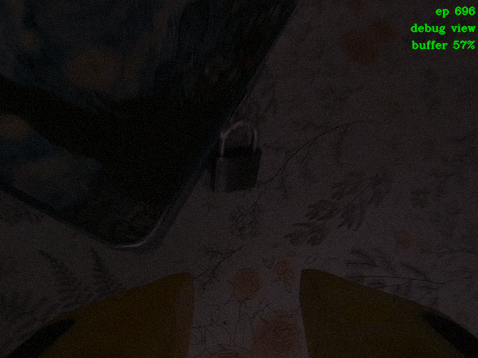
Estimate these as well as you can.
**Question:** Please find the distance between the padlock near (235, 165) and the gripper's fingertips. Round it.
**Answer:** 10 centimeters.

